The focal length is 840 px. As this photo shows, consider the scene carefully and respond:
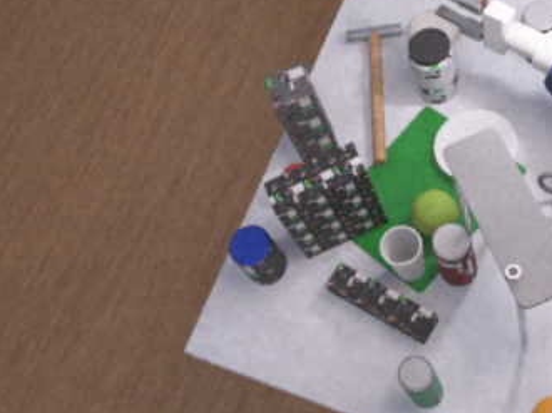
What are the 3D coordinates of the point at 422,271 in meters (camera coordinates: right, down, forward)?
(0.246, 0.110, 1.400)

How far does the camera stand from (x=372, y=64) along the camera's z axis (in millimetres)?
1588

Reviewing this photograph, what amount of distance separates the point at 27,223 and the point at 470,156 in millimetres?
1759

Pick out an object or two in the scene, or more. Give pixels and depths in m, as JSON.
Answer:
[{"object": "box", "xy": [327, 201], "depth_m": 1.331}, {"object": "hammer", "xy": [377, 81], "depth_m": 1.568}, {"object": "jar", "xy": [434, 66], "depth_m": 1.433}]

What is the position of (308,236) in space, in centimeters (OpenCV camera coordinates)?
(5.5, 5.1, 141.2)

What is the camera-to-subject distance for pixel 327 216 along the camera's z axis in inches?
54.07

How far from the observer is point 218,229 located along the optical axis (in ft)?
7.86

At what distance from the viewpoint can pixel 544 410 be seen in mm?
1202

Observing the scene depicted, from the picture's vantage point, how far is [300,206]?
131.6 cm

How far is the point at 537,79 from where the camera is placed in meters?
1.50

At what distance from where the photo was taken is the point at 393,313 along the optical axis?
4.463 feet

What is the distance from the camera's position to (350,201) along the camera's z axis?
1.36 meters
